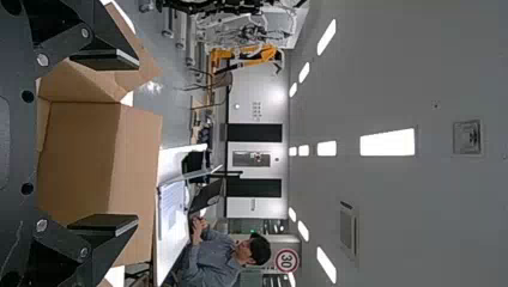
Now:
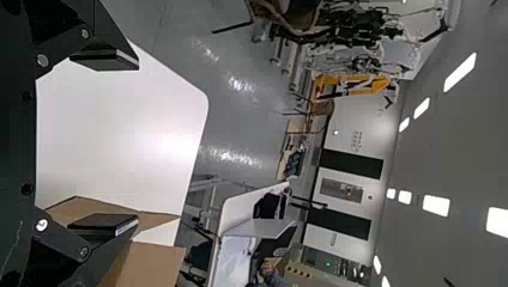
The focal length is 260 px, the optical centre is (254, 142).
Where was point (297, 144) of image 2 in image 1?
[204, 118]
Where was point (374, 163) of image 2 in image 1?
[275, 128]
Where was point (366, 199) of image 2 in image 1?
[273, 161]
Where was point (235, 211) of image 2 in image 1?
[168, 163]
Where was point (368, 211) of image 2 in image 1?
[277, 171]
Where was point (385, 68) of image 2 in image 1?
[270, 35]
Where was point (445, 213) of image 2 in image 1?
[334, 153]
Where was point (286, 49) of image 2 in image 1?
[177, 21]
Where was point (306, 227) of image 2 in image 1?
[226, 201]
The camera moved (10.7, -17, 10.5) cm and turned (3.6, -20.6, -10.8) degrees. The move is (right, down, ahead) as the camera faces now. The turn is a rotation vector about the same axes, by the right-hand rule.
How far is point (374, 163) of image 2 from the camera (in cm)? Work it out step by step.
Same point in image 1: (275, 128)
Lens distortion: small
With the camera's turn undone = (275, 128) rotated by (-3.6, 20.6, 10.8) degrees = (377, 158)
Parallax in y = 158 - 163 = -5 px, too small to triangulate
Estimated depth ≈ 819.5 cm
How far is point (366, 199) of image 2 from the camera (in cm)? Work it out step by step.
Same point in image 1: (273, 161)
Lens distortion: small
With the camera's turn undone = (273, 161) rotated by (-3.6, 20.6, 10.8) degrees = (368, 193)
Parallax in y = 193 - 199 = -6 px, too small to triangulate
Estimated depth ≈ 826.8 cm
